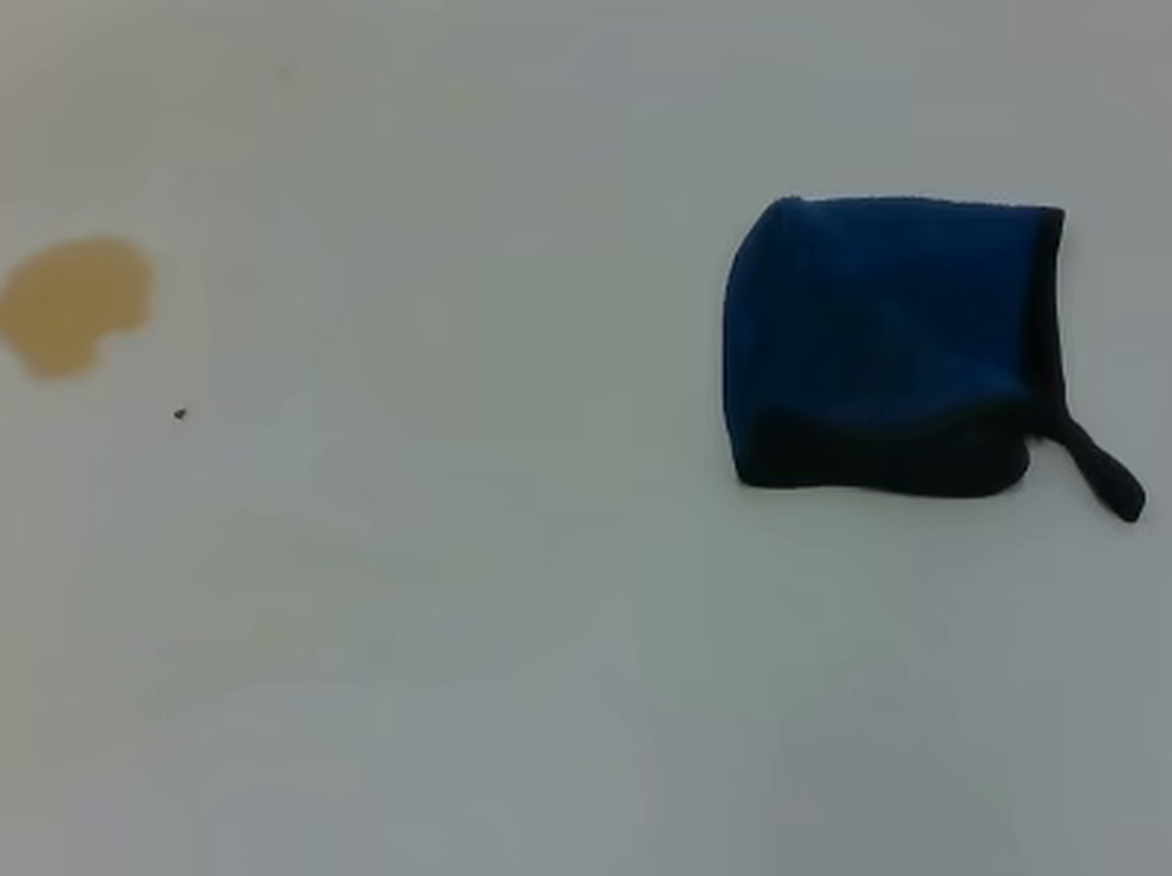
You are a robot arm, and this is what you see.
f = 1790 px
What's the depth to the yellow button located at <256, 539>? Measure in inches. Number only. not visible
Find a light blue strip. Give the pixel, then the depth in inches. no light blue strip in view
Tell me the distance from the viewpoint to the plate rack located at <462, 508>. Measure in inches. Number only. not in this picture
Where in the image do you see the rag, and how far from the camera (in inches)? <884, 346>, 23.9 inches
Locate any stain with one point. <75, 311>
